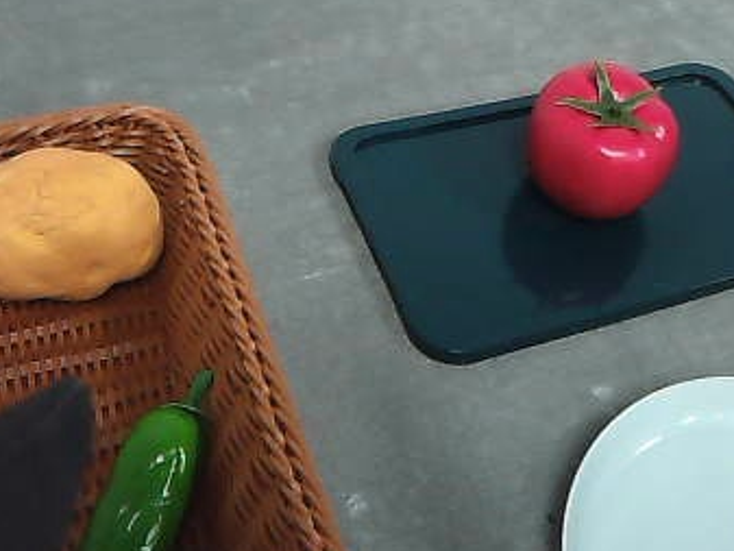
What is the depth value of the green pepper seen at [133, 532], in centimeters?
It's about 34.5cm away.
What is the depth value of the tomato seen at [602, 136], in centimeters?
It's about 49.6cm away.
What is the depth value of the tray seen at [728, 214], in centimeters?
It's about 54.9cm away.
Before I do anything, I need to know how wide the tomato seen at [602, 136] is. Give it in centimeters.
8.3cm or so.
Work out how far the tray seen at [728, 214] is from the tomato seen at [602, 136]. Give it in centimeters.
10.3cm
